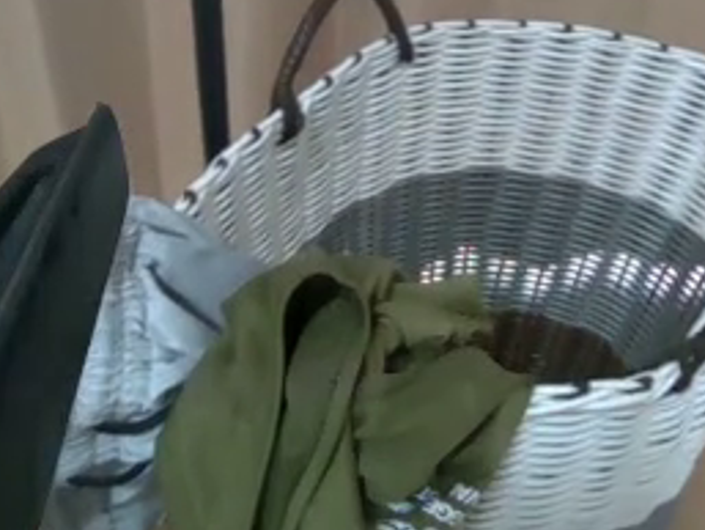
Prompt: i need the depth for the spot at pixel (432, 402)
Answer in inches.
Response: 15.1in

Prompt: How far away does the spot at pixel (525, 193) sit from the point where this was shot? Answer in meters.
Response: 0.782m

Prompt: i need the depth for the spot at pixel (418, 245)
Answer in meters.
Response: 0.793m

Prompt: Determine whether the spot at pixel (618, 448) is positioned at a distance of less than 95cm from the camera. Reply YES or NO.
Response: YES

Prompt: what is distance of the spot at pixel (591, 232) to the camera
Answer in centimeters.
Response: 79.0cm

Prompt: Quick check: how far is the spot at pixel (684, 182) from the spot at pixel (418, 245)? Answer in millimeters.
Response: 231mm

